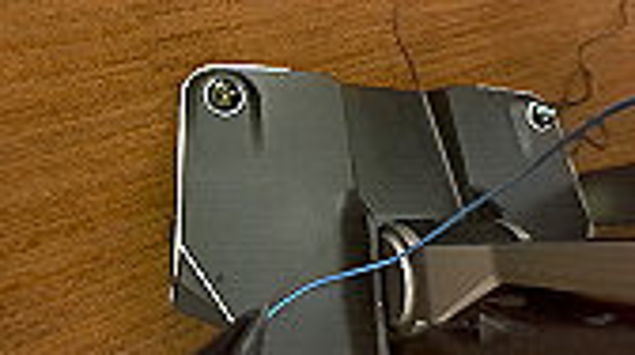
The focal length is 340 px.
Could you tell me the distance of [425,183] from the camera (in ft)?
1.754

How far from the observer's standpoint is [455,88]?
0.581 meters

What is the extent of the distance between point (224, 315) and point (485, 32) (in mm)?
824

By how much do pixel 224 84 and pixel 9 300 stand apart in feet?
1.525

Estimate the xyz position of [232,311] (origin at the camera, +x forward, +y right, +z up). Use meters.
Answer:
(0.376, -0.093, -0.147)

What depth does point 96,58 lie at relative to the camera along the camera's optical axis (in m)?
0.537

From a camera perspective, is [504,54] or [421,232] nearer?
[421,232]

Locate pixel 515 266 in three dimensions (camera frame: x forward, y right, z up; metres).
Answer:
(0.266, 0.154, -0.069)

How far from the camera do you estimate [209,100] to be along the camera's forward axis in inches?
17.24

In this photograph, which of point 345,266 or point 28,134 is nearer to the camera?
point 345,266

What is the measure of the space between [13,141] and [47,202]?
10.9cm

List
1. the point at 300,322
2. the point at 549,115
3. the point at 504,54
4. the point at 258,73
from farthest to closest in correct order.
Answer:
1. the point at 504,54
2. the point at 549,115
3. the point at 258,73
4. the point at 300,322

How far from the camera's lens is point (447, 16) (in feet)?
2.546

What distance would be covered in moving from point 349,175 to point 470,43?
0.498 m

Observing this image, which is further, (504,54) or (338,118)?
(504,54)

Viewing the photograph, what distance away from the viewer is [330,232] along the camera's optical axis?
1.399 ft

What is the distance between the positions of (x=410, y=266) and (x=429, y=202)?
0.199 meters

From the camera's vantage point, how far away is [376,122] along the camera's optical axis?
547 millimetres

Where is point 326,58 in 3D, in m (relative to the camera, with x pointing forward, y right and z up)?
(0.598, 0.017, 0.208)

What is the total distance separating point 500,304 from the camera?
295 millimetres

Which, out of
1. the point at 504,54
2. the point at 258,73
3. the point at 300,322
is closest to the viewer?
the point at 300,322

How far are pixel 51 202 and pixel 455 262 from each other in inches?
25.20

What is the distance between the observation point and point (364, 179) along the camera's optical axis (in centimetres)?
50.4
